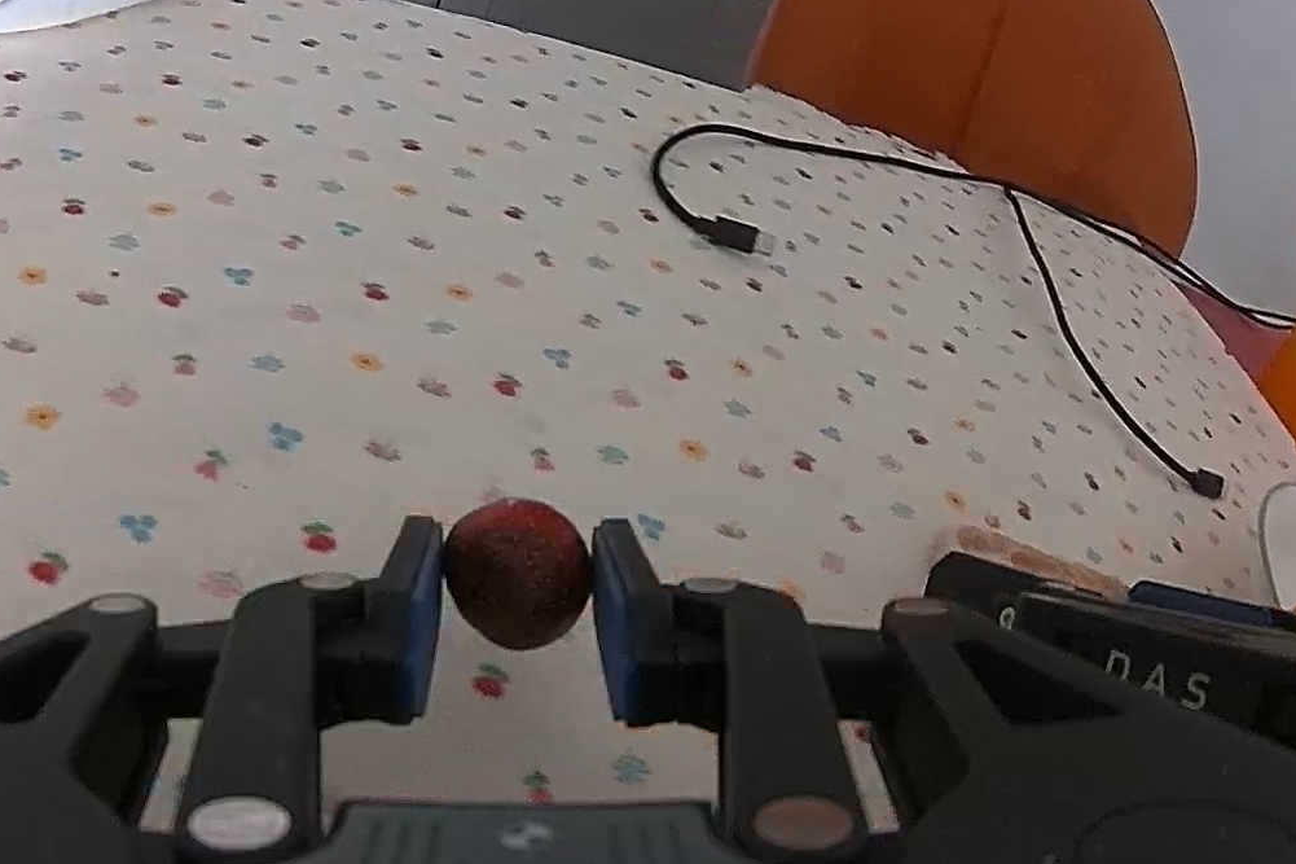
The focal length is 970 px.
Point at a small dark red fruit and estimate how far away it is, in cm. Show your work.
Location: (517, 561)
Edge pixels: (488, 504), (551, 642)
Apparent size = √((551 − 488)² + (642 − 504)²) = 152 px
True size ≈ 2.3 cm
Distance = focal length × true size / apparent size = 970 × 2.3 / 152 = 14.7 cm
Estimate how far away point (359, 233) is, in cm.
28.2
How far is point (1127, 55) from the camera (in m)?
0.720
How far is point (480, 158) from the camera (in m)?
0.343
